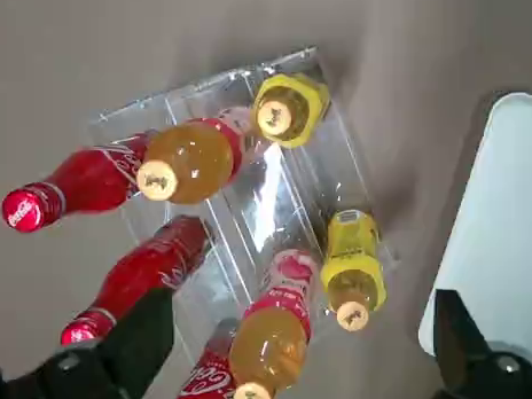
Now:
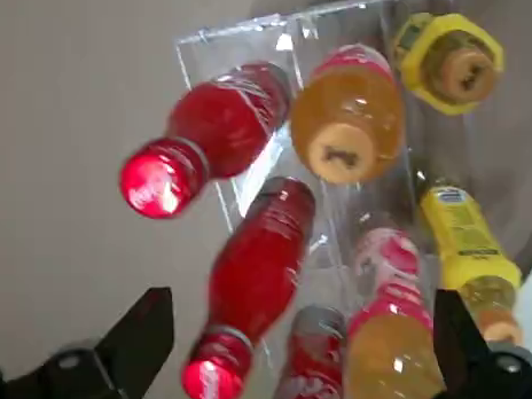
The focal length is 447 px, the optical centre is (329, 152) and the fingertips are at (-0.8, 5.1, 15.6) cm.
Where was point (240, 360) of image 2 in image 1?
[103, 327]
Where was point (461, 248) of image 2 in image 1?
[336, 253]
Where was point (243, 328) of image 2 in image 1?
[110, 309]
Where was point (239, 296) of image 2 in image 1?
[116, 290]
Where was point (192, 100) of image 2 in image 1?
[68, 160]
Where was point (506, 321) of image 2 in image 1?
[356, 301]
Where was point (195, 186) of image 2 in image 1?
[51, 211]
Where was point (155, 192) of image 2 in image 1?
[22, 215]
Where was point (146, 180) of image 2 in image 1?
[17, 208]
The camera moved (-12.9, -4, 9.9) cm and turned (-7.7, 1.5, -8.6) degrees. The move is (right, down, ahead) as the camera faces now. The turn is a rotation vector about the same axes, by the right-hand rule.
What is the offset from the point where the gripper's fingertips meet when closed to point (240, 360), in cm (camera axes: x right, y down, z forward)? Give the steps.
In image 1: (103, 327)
Lens distortion: small
Corrected for the turn = (103, 327) rotated by (7.7, -1.5, 8.6) degrees = (78, 228)
Parallax in x = 78 - 240 = -162 px
Pixels from centre = 78 - 329 = -251 px
Depth = (focal length · move right - pixels from centre · move ahead) / parallax = (447 · (-12.9) - (-251) · 9.9) / (-162) = (-5766.3 - (-2484.9)) / (-162) = -3281.4 / (-162) = 20.3 cm
Right of the camera ≈ -4.1 cm
Down from the camera ≈ 9.6 cm
From the fingertips = (right, down, depth) - fingertips = (-4.1, 9.6, 20.3) - (-0.8, 5.1, 15.6) = (-3.3, 4.5, 4.7) cm
Between the fingers? no
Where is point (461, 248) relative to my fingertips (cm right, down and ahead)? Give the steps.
In image 1: (336, 253)
Lens distortion: small
Corrected for the turn = (336, 253) rotated by (7.7, -1.5, 8.6) degrees = (314, 191)
Parallax in x = 314 - 461 = -147 px
Pixels from centre = 314 - 329 = -15 px
Depth = (focal length · move right - pixels from centre · move ahead) / parallax = (447 · (-12.9) - (-15) · 9.9) / (-147) = (-5766.3 - (-148.5)) / (-147) = -5617.8 / (-147) = 38.2 cm
Right of the camera = (x - centre x) · depth / focal length = (461 - 329) · 38.2 / 447 = 11.3 cm
Down from the camera = (y - centre y) · depth / focal length = (248 - 152) · 38.2 / 447 = 8.2 cm
From the fingertips = (right, down, depth) - fingertips = (11.3, 8.2, 38.2) - (-0.8, 5.1, 15.6) = (12.1, 3.1, 22.6) cm
Between the fingers? no
